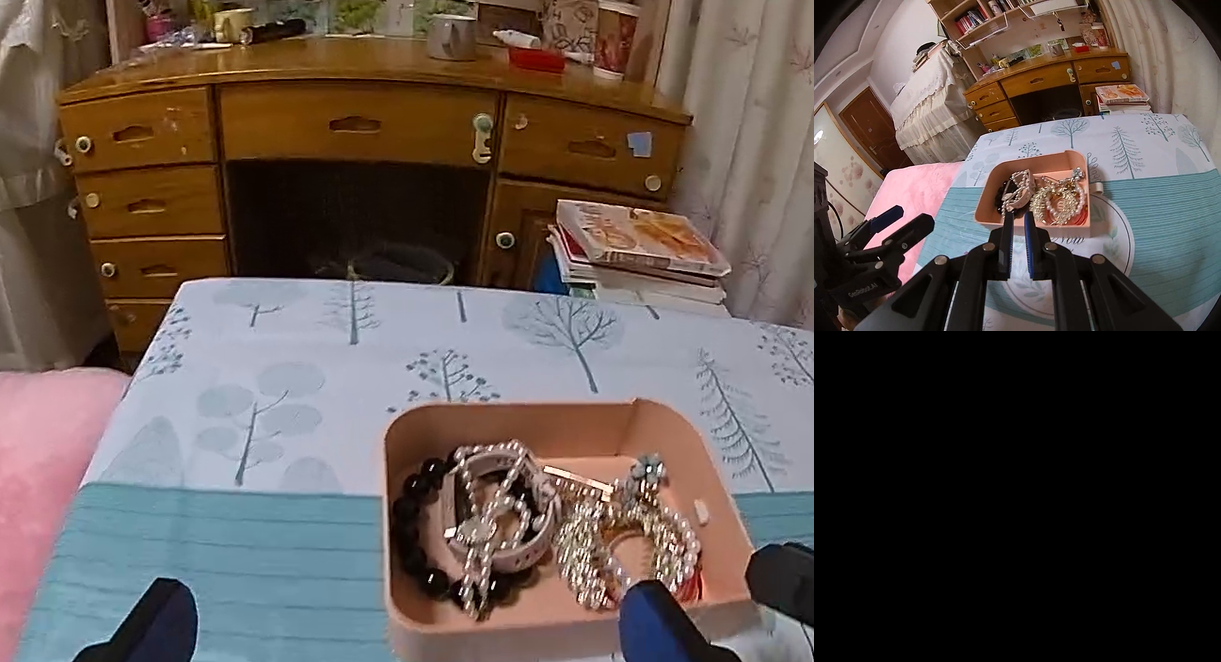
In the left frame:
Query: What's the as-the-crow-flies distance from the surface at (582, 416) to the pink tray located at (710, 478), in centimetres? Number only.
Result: 8.1
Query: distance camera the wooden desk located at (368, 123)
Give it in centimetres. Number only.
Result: 97.7
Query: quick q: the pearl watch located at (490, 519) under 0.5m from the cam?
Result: Yes.
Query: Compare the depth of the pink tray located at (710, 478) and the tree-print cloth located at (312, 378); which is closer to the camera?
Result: pink tray
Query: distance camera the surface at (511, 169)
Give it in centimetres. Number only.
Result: 101.0
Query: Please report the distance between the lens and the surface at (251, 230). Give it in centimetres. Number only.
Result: 119.9
